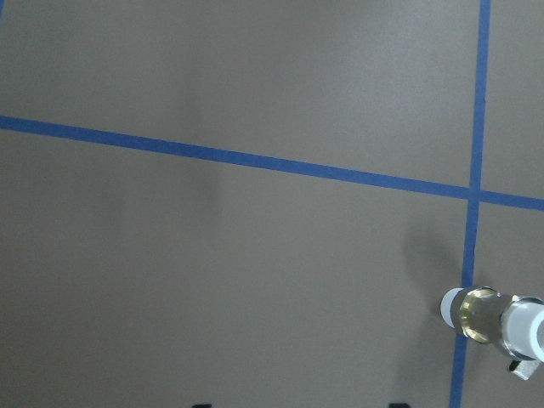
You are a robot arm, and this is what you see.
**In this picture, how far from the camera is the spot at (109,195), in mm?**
318 mm.

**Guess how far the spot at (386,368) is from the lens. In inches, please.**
13.1 in.

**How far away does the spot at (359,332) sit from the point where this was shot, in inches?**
13.1 in.

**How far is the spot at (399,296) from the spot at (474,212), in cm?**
9.8 cm.

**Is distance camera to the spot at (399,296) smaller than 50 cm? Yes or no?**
Yes.

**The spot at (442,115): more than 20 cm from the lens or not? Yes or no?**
Yes.

